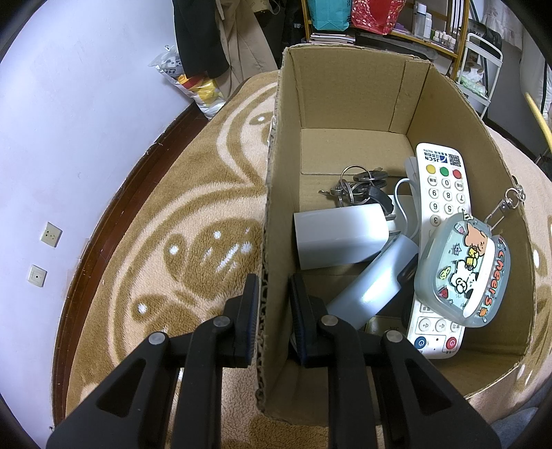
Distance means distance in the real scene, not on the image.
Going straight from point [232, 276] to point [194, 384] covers 5.5 in.
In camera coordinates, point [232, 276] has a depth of 7.3 in.
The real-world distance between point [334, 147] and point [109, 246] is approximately 39.8 in.
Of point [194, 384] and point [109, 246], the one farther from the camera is point [109, 246].
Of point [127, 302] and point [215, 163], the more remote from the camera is point [215, 163].
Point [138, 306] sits 7.4 in from the camera.
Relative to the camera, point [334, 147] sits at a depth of 8.4 in.
